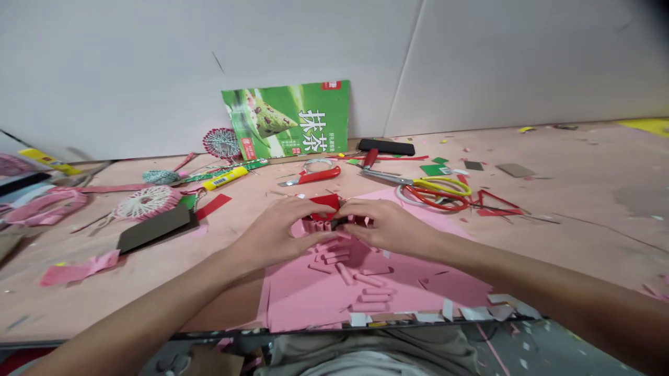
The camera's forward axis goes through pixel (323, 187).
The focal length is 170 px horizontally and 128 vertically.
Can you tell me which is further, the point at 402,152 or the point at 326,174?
the point at 402,152

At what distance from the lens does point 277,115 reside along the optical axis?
0.455 metres

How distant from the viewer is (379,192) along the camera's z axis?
385 mm

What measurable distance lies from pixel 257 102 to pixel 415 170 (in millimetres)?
481

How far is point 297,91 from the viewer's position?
0.422 metres

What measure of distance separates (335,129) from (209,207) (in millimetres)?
426

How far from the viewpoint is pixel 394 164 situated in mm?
465

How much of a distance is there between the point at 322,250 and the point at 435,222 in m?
0.227

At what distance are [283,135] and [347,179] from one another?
0.261m

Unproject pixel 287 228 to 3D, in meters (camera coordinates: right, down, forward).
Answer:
(-0.043, 0.065, 0.198)

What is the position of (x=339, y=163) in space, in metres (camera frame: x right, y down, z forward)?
(0.045, -0.093, 0.479)

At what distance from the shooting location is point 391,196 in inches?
14.60

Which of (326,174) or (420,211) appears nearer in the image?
(420,211)

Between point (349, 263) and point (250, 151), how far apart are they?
1.553ft

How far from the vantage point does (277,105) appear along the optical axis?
17.29 inches

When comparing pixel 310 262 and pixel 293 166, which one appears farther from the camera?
pixel 293 166

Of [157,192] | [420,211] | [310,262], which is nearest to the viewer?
[310,262]

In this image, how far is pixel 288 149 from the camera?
514 mm

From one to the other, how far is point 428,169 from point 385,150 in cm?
14.4

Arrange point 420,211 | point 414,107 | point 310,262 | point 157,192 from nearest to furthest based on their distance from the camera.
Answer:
point 310,262 < point 420,211 < point 157,192 < point 414,107

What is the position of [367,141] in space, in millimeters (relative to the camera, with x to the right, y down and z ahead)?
(144, -199, 542)

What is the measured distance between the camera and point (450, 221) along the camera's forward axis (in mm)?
318

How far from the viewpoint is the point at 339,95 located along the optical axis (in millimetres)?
428
